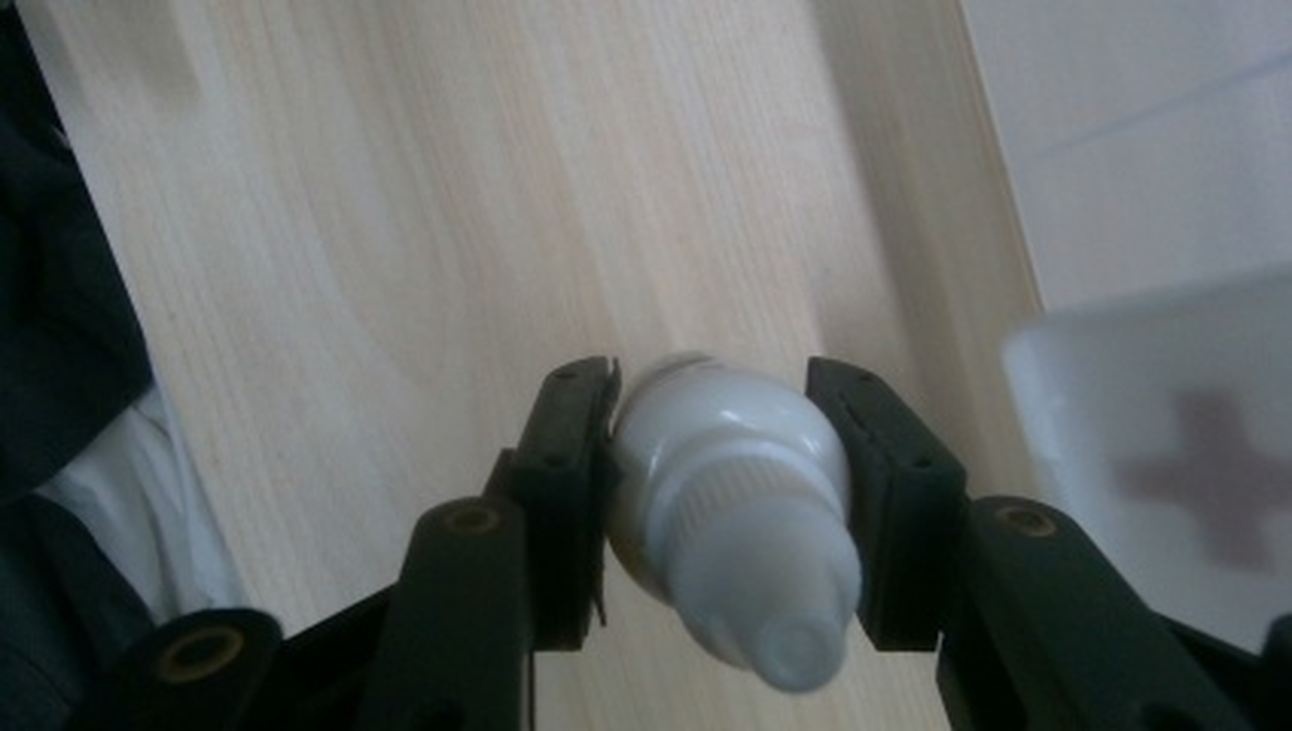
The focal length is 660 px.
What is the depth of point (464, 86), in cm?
15.7
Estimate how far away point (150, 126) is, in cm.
15.5
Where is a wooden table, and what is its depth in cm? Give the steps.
Position in the image: (379, 199)
Opposite edges: (143, 319), (999, 155)
Size in the image = √((999 - 143)² + (319 - 155)²) = 872 px
Actual size ≈ 21.5 cm
Depth = focal length · actual size / size in the image = 660 · 21.5 / 872 = 16.3 cm
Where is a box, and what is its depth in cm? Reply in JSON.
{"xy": [1189, 470], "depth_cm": 10.4}
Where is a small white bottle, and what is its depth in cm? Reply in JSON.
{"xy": [726, 528], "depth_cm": 6.9}
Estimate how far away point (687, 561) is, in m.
0.070
